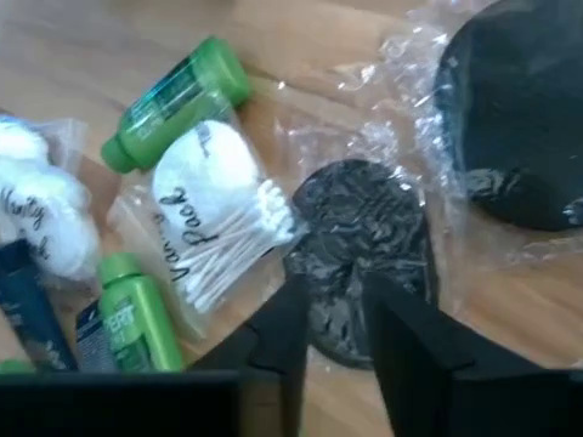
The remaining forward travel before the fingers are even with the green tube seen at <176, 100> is 4.7 inches.
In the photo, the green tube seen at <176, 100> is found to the left of the gripper.
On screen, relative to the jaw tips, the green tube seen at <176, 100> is higher.
